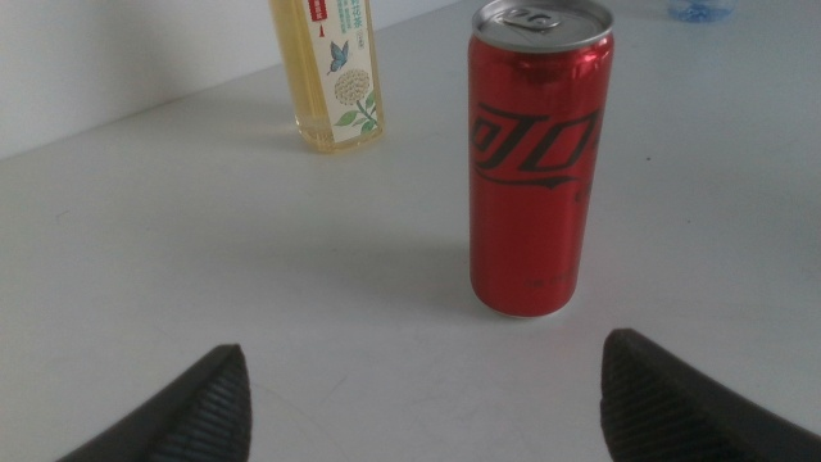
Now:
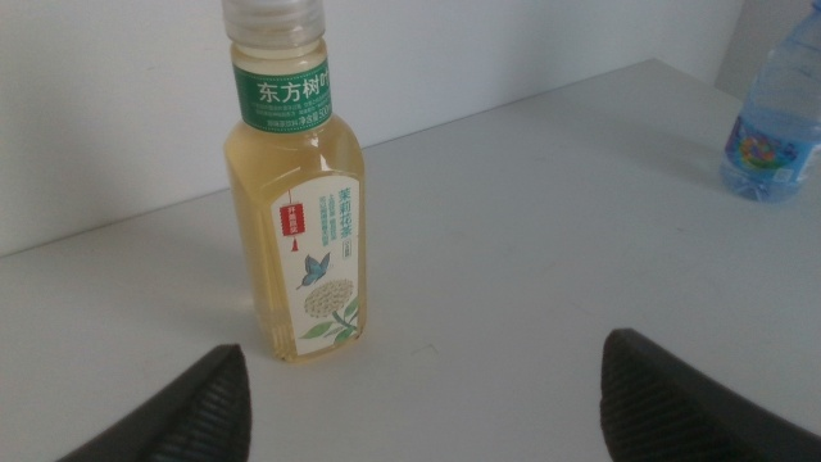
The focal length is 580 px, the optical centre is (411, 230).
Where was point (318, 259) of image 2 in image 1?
[340, 46]
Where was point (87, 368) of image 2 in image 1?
[177, 173]
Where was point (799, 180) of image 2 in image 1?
out of view
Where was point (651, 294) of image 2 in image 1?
[610, 84]
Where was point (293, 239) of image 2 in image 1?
[319, 25]
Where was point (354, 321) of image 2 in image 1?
[374, 115]
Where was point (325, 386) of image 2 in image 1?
[358, 162]
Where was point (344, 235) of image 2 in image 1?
[356, 25]
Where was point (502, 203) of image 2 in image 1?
hidden
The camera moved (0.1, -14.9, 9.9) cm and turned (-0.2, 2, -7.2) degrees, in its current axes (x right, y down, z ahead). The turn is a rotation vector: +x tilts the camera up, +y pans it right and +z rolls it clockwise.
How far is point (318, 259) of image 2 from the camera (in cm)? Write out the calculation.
In image 1: (340, 46)
Lens distortion: small
With the camera's turn undone = (340, 46) rotated by (0.2, -2, 7.2) degrees = (343, 34)
Disparity in y = 34 - 259 = -225 px
Pixels from centre = 34 - 230 = -196 px
Depth = (focal length * move down - pixels from centre * move ahead) / disparity = (580 * (-14.9) - (-196) * 9.9) / (-225) = (-8642 - (-1940.4)) / (-225) = -6701.6 / (-225) = 29.8 cm
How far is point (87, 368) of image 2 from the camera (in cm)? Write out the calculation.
In image 1: (177, 173)
Lens distortion: small
With the camera's turn undone = (177, 173) rotated by (0.2, -2, 7.2) degrees = (162, 140)
Disparity in y = 140 - 368 = -228 px
Pixels from centre = 140 - 230 = -90 px
Depth = (focal length * move down - pixels from centre * move ahead) / disparity = (580 * (-14.9) - (-90) * 9.9) / (-228) = (-8642 - (-891)) / (-228) = -7751 / (-228) = 34.0 cm
